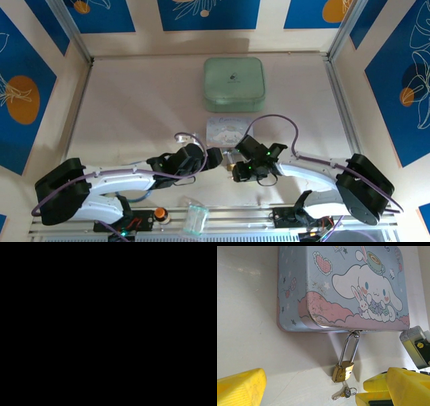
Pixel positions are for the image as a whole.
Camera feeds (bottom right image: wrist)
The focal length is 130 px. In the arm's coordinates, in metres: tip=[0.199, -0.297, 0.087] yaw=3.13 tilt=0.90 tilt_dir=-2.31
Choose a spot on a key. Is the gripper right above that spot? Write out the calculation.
Key: at (344, 392)
Going straight down, the gripper lands at: (285, 365)
Error right in the image: about 0.093 m
Error up in the image: about -0.047 m
Image right, in the arm's axes = (cos(yaw), sin(yaw)) = (cos(3.13), sin(3.13)) = (-1.000, 0.012)
Image up, in the arm's axes = (-sin(yaw), cos(yaw)) = (-0.012, -1.000)
Move = error right * image right + error up * image up = 0.093 * (-1.000, 0.012) + (-0.047) * (-0.012, -1.000) = (-0.092, 0.048) m
New position = tip + move = (0.199, -0.297) + (-0.092, 0.048) = (0.107, -0.249) m
Length of the move = sqrt((-0.092)^2 + 0.048^2) = 0.104 m
Lined up (within 0.02 m)? 0.104 >= 0.02, so no
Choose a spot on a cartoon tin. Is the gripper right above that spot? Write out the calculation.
Cartoon tin: at (343, 286)
Going straight down, the gripper lands at: (285, 365)
Error right in the image: about 0.019 m
Error up in the image: about 0.073 m
Image right, in the arm's axes = (cos(yaw), sin(yaw)) = (cos(3.13), sin(3.13)) = (-1.000, 0.012)
Image up, in the arm's axes = (-sin(yaw), cos(yaw)) = (-0.012, -1.000)
Move = error right * image right + error up * image up = 0.019 * (-1.000, 0.012) + 0.073 * (-0.012, -1.000) = (-0.020, -0.073) m
New position = tip + move = (0.199, -0.297) + (-0.020, -0.073) = (0.179, -0.370) m
Length of the move = sqrt((-0.020)^2 + (-0.073)^2) = 0.076 m
Lined up (within 0.02 m)? 0.076 >= 0.02, so no
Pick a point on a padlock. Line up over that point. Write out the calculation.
Padlock: at (343, 370)
Going straight down, the gripper lands at: (285, 365)
Error right in the image: about 0.074 m
Error up in the image: about -0.010 m
Image right, in the arm's axes = (cos(yaw), sin(yaw)) = (cos(3.13), sin(3.13)) = (-1.000, 0.012)
Image up, in the arm's axes = (-sin(yaw), cos(yaw)) = (-0.012, -1.000)
Move = error right * image right + error up * image up = 0.074 * (-1.000, 0.012) + (-0.010) * (-0.012, -1.000) = (-0.074, 0.011) m
New position = tip + move = (0.199, -0.297) + (-0.074, 0.011) = (0.125, -0.286) m
Length of the move = sqrt((-0.074)^2 + 0.011^2) = 0.075 m
Lined up before moving (within 0.02 m)? 0.075 >= 0.02, so no
